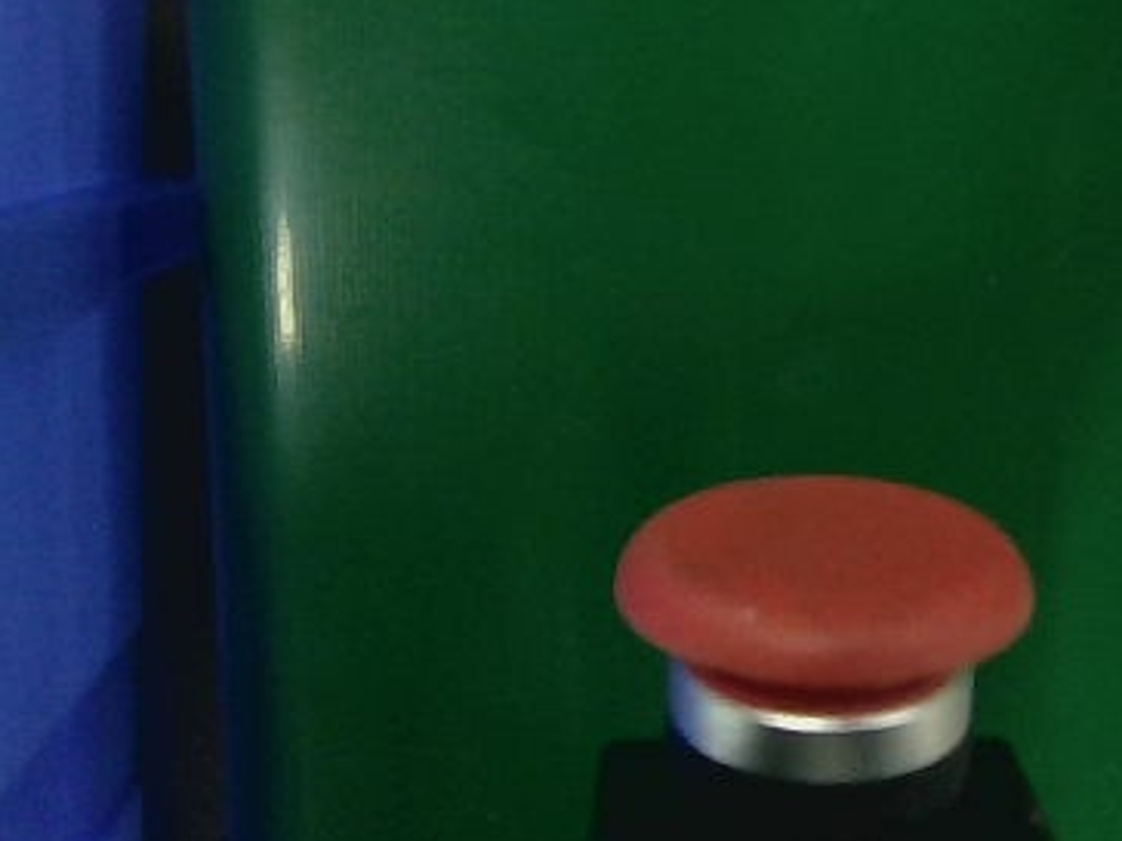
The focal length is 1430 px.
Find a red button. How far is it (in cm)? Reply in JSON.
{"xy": [802, 593], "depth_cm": 13.4}
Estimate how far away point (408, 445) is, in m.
0.19
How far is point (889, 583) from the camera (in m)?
0.14
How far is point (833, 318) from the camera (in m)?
0.19
